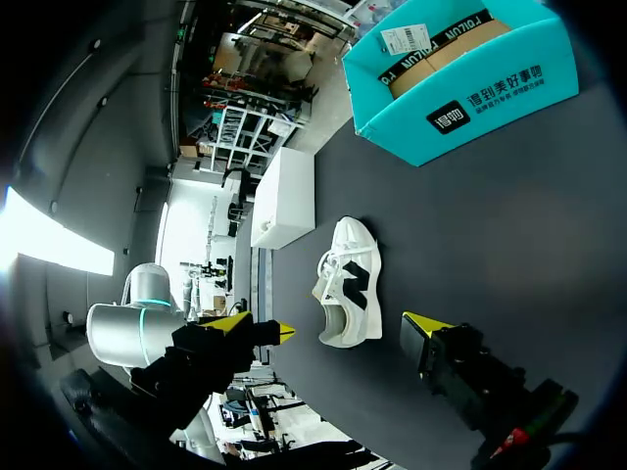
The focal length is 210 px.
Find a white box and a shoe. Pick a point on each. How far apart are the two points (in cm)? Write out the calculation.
White box: at (284, 211), depth ≈ 63.6 cm
Shoe: at (349, 268), depth ≈ 40.7 cm
Difference across the image ≈ 23.5 cm
Depth difference = 63.6 - 40.7 = 22.9 cm
Distance = √(difference across the image² + depth difference²) = √(23.5² + 22.9²) = 32.8 cm
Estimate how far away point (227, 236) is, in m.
3.794
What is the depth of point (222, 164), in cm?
455.0
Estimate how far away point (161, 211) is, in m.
3.729
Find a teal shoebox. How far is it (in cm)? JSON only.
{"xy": [449, 113], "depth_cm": 21.1}
